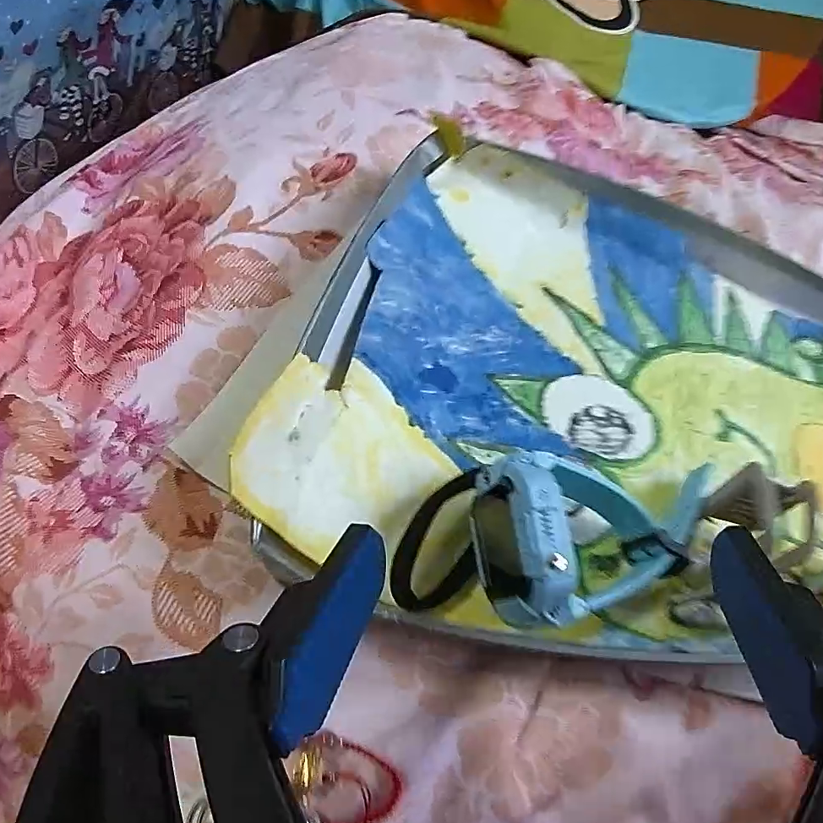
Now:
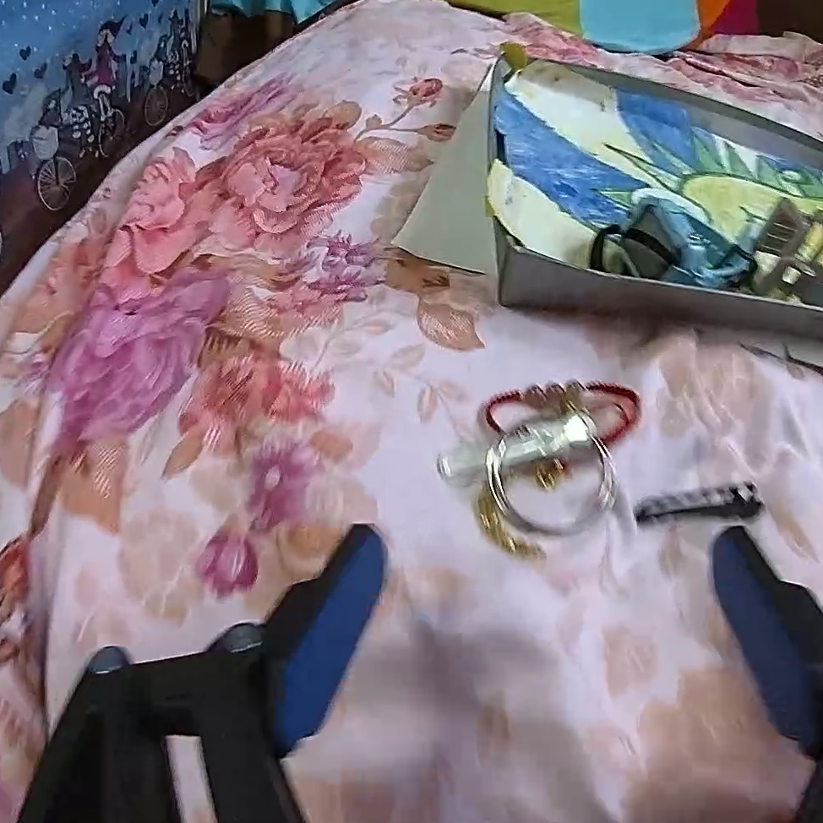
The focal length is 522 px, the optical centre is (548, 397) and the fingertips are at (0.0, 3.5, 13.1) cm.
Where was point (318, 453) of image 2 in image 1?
[23, 753]
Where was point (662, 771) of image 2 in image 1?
out of view
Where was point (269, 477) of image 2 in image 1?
out of view
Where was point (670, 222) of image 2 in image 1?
[528, 530]
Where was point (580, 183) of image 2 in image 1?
[471, 364]
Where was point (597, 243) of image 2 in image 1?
[426, 512]
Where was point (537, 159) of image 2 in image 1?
[416, 319]
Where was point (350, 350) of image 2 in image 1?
[72, 623]
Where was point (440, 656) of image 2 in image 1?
out of view
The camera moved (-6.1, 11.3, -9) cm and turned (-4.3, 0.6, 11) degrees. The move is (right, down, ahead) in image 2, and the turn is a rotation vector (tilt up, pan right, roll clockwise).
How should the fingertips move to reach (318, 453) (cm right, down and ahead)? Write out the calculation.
Match in image 1: (23, 753)
Lens distortion: too large to triangulate
Depth ≈ 16.4 cm
Right of the camera ≈ -7.8 cm
Down from the camera ≈ 1.9 cm
From the fingertips = (right, down, depth) - fingertips = (-7.8, 1.9, 16.4) - (0.0, 3.5, 13.1) = (-7.8, -1.6, 3.3) cm
If I closed now, would that point be between the fingertips? no
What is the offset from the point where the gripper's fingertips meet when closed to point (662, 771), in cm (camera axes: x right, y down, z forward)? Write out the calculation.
Match in image 1: out of view, so can't triangulate
Depth ≈ 12.1 cm
Right of the camera ≈ 3.3 cm
Down from the camera ≈ 11.0 cm
From the fingertips = (right, down, depth) - fingertips = (3.3, 11.0, 12.1) - (0.0, 3.5, 13.1) = (3.3, 7.5, -1.0) cm
If I closed now, would that point be between the fingertips? no
